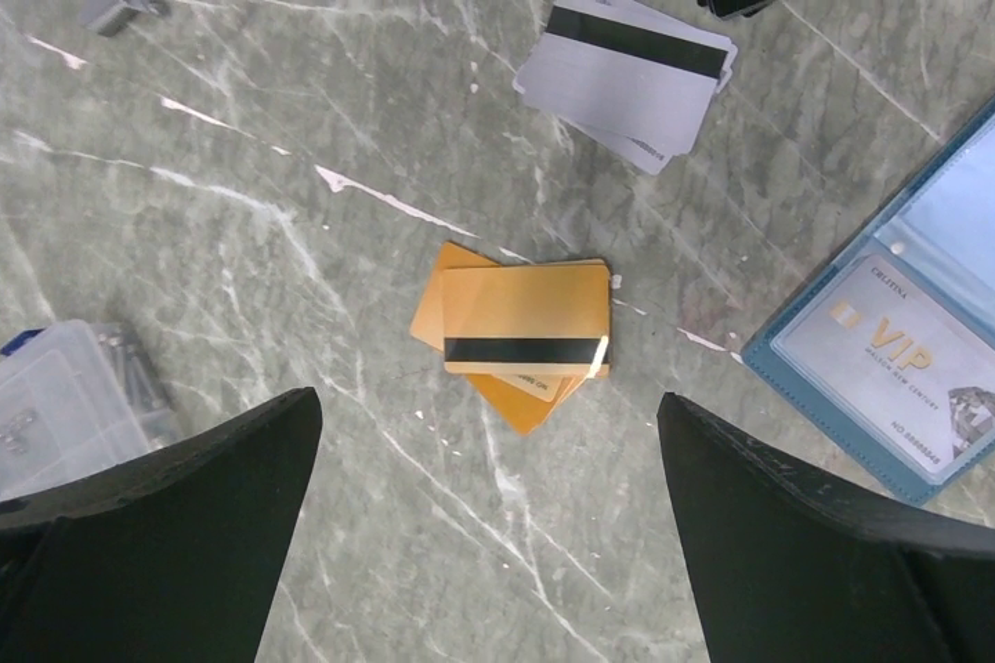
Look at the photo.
Where, right or left, would the light card printed VIP be in a left-right mirrored copy of the picture?
left
Rotate the picture 90 degrees clockwise: which edge, bottom or top, is the light card printed VIP now closer to?
bottom
Reading the camera's view from left to right, is the gripper reached before the wallet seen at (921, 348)?
yes
